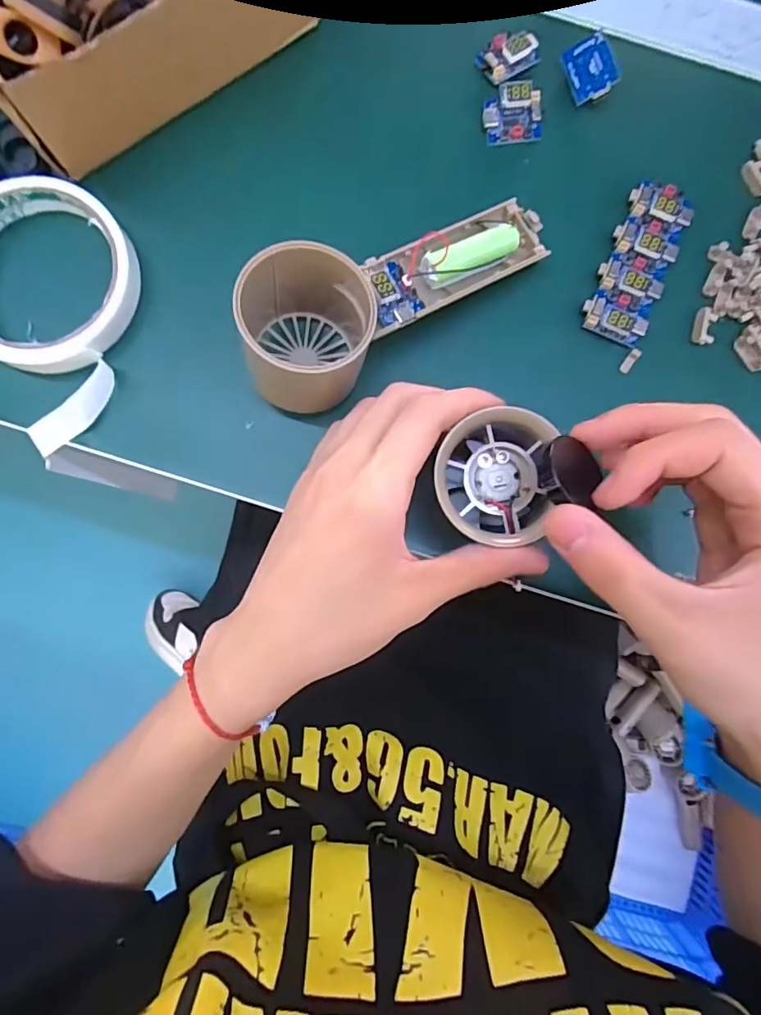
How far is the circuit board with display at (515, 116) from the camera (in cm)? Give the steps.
Endpoints: (511, 81), (511, 145)
True size ≈ 3.3 cm
Size in pixels = 145 − 81 = 64 px
Focal length ≈ 520 px
Depth = focal length × true size / size in pixels = 520 × 3.3 / 64 = 26.8 cm
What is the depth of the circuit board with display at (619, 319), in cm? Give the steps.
Endpoints: (582, 307), (645, 335)
True size ≈ 3.5 cm
Size in pixels = √((645 − 582)² + (335 − 307)²) = 69 px
Depth = focal length × true size / size in pixels = 520 × 3.5 / 69 = 26.4 cm
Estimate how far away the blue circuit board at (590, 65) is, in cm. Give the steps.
Endpoints: (581, 41), (602, 98)
True size ≈ 3.1 cm
Size in pixels = √((602 − 581)² + (98 − 41)²) = 61 px
Depth = focal length × true size / size in pixels = 520 × 3.1 / 61 = 26.4 cm
